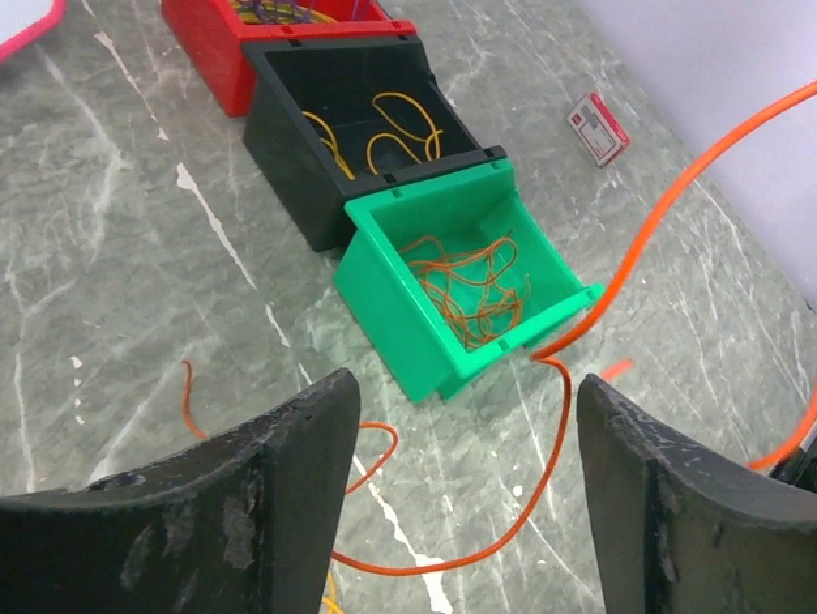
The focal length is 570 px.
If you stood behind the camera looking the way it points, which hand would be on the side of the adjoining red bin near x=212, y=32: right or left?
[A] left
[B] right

A

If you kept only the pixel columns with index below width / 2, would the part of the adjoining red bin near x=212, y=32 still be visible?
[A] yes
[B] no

A

